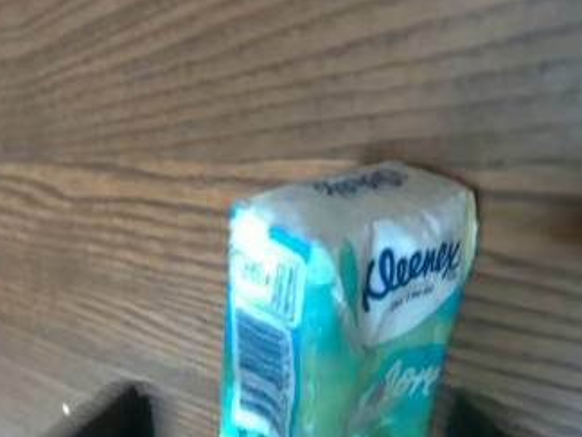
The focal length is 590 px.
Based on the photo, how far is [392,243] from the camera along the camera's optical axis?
0.333 ft

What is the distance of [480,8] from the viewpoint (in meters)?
0.12

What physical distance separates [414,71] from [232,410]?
0.262 feet

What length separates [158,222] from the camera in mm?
191

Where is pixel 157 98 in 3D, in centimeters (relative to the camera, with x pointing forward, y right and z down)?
(17.8, -4.1, -3.7)

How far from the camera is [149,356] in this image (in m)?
0.21

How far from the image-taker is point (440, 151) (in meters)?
0.13

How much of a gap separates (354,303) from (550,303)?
5.1 centimetres

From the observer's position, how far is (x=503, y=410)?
5.29 inches

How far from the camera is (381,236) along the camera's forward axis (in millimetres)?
100

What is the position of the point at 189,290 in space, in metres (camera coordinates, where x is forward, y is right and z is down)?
(0.190, -0.033, 0.023)

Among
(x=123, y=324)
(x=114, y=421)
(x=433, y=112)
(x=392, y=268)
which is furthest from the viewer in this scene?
(x=123, y=324)

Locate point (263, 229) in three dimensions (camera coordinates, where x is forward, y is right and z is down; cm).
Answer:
(9.4, -0.4, 0.2)

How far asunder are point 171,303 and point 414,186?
0.355 ft

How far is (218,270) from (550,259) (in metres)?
0.10

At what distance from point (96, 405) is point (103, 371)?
0.02 m

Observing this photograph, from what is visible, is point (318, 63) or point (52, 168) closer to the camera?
point (318, 63)

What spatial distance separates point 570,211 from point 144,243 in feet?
0.44

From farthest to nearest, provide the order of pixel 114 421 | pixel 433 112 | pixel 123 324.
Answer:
pixel 123 324 → pixel 433 112 → pixel 114 421

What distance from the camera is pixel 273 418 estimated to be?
102 millimetres

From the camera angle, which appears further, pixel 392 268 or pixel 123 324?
pixel 123 324

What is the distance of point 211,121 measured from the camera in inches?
6.58

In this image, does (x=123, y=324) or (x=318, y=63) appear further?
(x=123, y=324)
